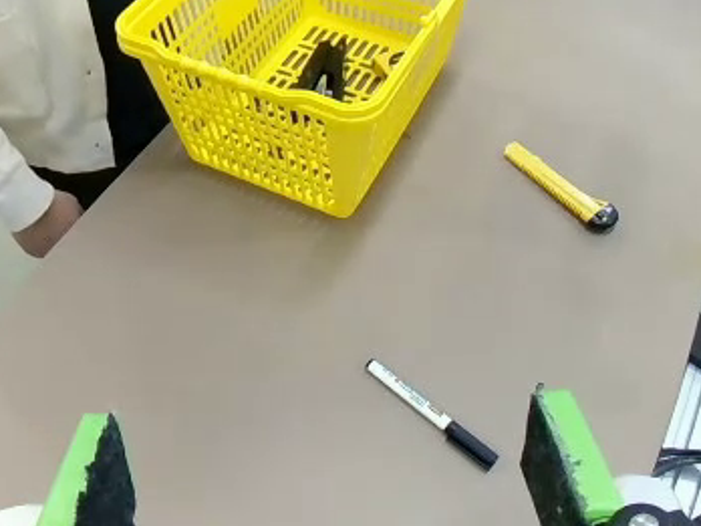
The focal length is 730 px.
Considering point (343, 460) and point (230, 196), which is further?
point (230, 196)

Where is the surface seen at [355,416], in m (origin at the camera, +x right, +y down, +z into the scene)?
(0.005, 0.129, 0.604)

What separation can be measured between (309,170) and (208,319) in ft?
0.534

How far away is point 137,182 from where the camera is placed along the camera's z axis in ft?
2.419

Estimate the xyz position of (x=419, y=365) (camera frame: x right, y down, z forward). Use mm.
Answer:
(61, 90, 631)

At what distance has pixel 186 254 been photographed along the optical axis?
27.12 inches

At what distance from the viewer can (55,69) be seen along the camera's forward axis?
2.259 feet

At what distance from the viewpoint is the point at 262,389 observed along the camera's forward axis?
2.017 feet

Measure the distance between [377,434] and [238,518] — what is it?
0.133 m

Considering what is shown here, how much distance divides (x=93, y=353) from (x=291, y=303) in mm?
186

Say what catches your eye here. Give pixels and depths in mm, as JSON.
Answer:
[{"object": "black stapler", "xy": [323, 67], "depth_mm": 782}]

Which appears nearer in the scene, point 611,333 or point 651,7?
point 611,333

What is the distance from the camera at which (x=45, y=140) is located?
761 millimetres

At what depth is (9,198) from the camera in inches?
26.03

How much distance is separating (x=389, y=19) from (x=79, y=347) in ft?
1.702

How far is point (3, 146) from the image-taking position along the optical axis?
64.2cm

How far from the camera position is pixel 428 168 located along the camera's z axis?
75.5 centimetres

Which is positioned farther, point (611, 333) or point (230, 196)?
point (230, 196)
